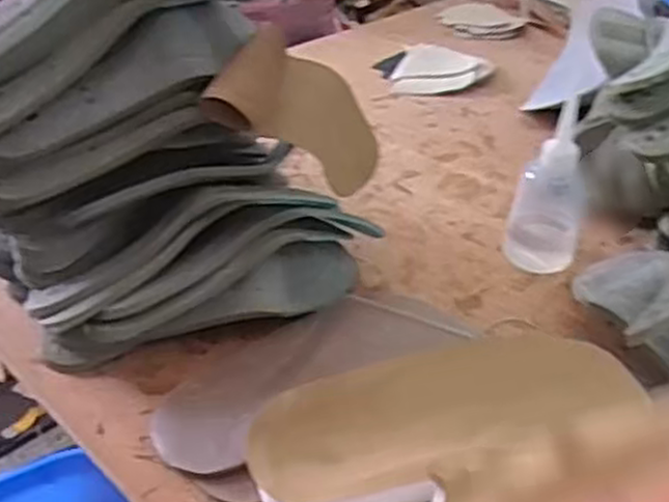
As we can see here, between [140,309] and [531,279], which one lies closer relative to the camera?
[140,309]

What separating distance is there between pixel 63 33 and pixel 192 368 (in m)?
0.257

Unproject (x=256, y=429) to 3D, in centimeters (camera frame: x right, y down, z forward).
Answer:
(-4.5, 10.4, 46.0)

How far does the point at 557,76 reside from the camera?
102.3 centimetres

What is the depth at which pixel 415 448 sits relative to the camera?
1.557ft

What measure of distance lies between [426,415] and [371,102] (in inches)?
22.57

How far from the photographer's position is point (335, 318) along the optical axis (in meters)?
0.624

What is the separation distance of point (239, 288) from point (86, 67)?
0.646ft

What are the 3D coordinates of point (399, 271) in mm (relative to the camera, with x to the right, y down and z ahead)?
(59, 18, 703)

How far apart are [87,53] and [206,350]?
0.771ft

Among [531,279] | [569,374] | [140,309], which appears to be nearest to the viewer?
[569,374]

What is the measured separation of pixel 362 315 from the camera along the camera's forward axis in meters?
0.627

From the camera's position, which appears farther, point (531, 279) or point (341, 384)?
point (531, 279)

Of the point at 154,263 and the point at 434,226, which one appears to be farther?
the point at 434,226

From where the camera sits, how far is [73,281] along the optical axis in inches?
23.38

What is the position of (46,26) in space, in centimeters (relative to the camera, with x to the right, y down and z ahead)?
(-20.3, -15.8, 56.0)

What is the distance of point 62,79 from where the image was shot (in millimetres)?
563

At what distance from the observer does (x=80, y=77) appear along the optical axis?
0.569 metres

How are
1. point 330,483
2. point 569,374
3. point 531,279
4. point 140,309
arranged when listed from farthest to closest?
point 531,279 → point 140,309 → point 569,374 → point 330,483

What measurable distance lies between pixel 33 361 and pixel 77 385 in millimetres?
48

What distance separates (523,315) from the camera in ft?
2.172

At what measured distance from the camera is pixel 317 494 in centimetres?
44.5

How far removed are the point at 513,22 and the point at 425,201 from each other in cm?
53.8
